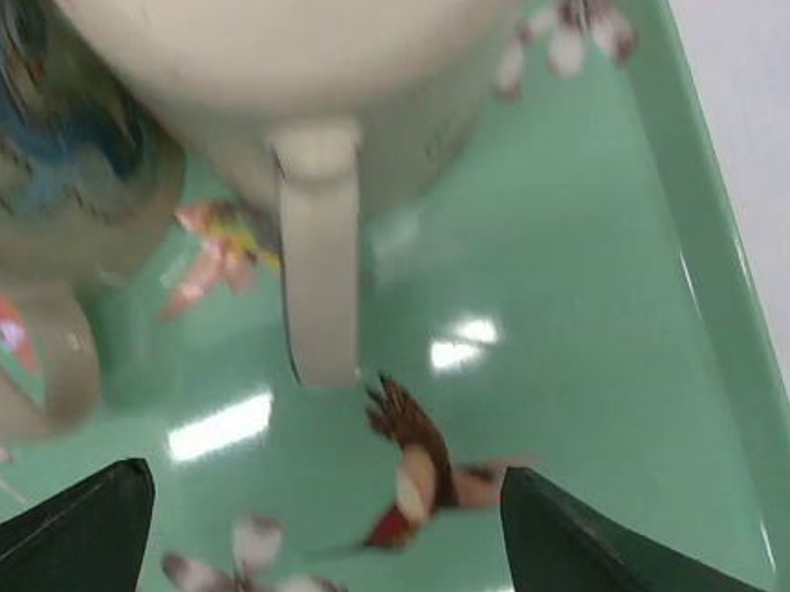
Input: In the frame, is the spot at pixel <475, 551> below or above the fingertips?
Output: Below.
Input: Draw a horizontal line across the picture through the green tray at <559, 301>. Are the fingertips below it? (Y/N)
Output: Y.
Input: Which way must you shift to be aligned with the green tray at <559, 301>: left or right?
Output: Right.
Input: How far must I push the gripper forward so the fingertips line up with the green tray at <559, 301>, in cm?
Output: 9 cm forward.
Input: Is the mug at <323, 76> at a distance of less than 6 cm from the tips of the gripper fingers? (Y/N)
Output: N
